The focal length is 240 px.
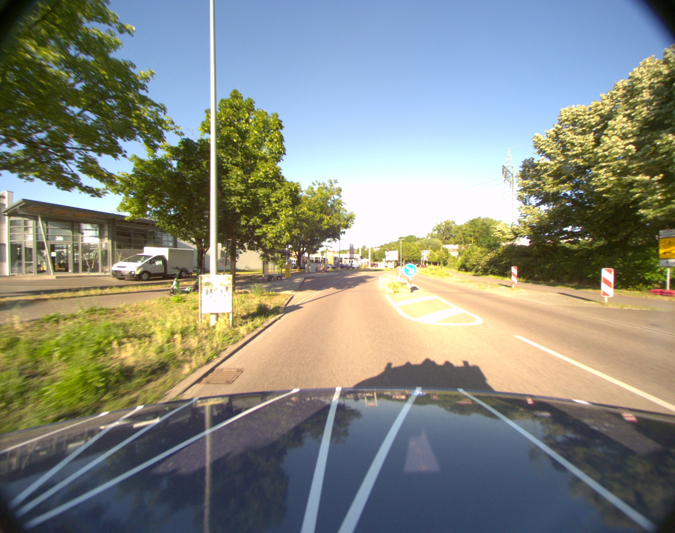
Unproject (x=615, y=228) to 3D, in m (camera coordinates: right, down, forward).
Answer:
(16.95, -2.49, 14.55)

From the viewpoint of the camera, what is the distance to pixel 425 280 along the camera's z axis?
816 inches

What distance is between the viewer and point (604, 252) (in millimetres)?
14143

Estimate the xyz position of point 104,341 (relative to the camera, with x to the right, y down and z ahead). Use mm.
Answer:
(-4163, 1276, 4202)

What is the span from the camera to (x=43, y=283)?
1388 centimetres

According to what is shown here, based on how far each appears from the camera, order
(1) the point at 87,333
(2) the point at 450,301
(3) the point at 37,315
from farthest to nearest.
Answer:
1. (2) the point at 450,301
2. (3) the point at 37,315
3. (1) the point at 87,333

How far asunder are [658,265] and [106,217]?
32.2 meters

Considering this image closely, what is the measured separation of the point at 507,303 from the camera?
988cm

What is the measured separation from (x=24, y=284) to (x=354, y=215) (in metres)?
31.2

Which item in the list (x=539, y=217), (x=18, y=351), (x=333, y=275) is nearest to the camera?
(x=18, y=351)

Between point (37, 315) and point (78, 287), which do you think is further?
point (78, 287)

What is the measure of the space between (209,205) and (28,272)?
22486mm

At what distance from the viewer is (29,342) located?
447 centimetres

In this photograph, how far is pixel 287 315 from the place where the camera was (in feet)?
26.2

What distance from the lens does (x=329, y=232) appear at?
35694 millimetres

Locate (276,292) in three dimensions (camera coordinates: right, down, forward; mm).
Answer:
(-3503, 1322, 13298)

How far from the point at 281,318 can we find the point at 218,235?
4.59 meters

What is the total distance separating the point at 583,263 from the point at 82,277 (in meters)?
33.7

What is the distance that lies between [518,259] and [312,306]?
20247 millimetres

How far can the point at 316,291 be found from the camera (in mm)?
14370

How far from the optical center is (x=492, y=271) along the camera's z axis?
83.8ft

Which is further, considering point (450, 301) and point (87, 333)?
point (450, 301)

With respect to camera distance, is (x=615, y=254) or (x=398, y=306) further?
(x=615, y=254)
